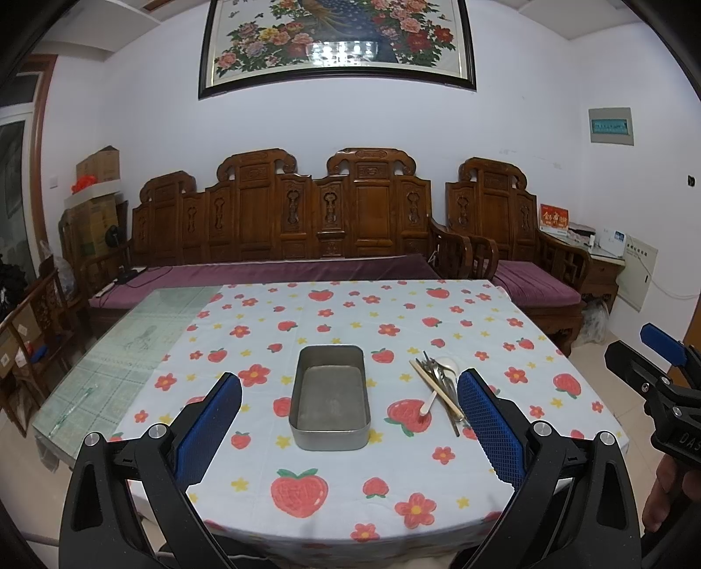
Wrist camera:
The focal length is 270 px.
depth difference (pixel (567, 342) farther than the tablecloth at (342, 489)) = 82 cm.
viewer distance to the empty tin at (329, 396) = 47 cm.
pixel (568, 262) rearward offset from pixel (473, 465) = 86 cm.
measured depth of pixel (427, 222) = 151 cm.
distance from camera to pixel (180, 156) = 138 cm.
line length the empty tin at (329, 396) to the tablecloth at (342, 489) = 19 cm.
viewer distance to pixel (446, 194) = 150 cm.
